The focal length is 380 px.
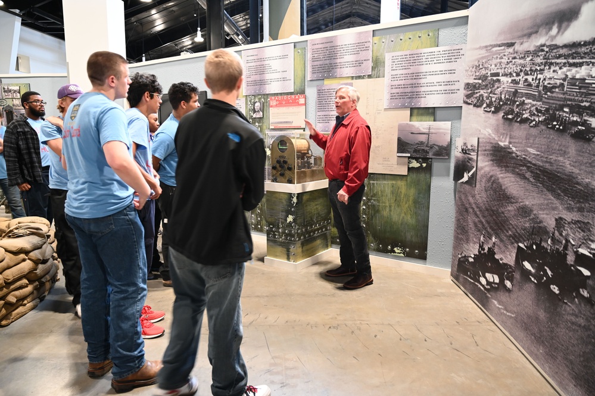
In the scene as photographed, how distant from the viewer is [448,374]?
2230 mm

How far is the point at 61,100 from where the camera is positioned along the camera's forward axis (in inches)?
111

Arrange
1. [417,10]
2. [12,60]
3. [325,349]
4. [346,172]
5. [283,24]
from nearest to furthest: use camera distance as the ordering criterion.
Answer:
1. [325,349]
2. [346,172]
3. [283,24]
4. [12,60]
5. [417,10]

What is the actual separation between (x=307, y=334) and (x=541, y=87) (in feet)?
7.19

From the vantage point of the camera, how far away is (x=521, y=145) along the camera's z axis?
2.50 m

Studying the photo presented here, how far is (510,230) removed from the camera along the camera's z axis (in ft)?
8.62

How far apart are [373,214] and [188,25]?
1242 centimetres

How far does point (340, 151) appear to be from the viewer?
3412mm

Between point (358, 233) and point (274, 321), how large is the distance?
3.71 ft

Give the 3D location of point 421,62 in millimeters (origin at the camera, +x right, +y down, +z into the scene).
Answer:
(1222, -1333, 3746)

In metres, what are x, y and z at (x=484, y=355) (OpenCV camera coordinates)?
(1.19, 1.00, 2.44)

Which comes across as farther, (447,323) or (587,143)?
(447,323)

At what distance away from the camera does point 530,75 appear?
2.44 meters

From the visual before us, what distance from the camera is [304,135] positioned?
4117 millimetres

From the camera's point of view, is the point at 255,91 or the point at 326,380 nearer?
the point at 326,380

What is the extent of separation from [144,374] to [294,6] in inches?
255

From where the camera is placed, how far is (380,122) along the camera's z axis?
4.07 m

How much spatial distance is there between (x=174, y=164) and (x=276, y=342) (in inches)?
66.5

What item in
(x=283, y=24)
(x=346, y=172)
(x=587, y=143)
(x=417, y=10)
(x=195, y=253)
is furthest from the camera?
(x=417, y=10)

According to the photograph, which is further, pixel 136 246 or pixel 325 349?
pixel 325 349

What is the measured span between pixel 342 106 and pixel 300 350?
2.14m

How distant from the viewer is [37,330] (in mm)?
2732

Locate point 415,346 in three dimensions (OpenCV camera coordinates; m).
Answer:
(0.79, 0.99, 2.54)
